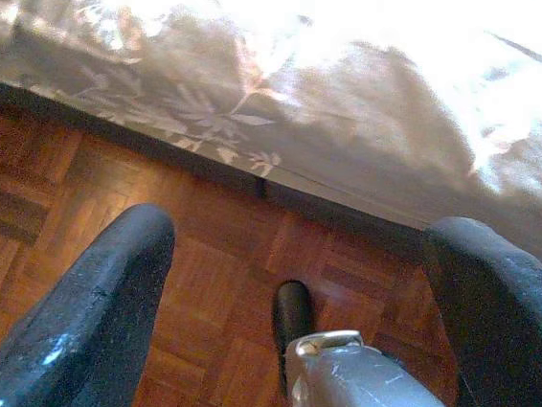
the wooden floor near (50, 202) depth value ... 0.705 meters.
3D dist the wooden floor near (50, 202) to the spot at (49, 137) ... 0.123 meters.
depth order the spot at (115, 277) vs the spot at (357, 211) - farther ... The spot at (357, 211).
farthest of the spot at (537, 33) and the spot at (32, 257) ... The spot at (32, 257).
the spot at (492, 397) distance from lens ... 0.074 meters.
